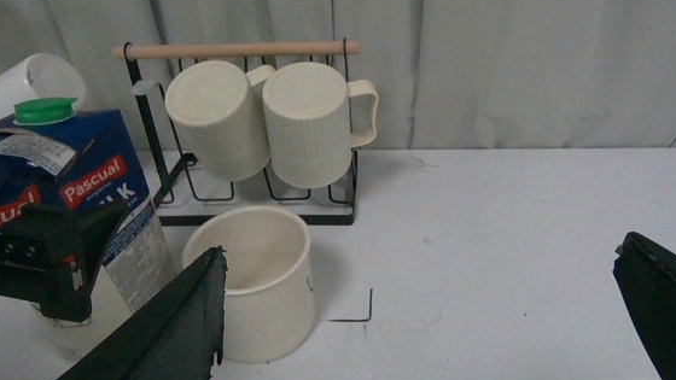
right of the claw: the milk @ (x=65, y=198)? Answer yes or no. no
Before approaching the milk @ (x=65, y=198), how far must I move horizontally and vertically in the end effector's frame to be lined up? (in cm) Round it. left 19 cm, then down 10 cm
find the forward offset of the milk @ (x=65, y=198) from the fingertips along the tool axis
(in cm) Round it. 15 cm
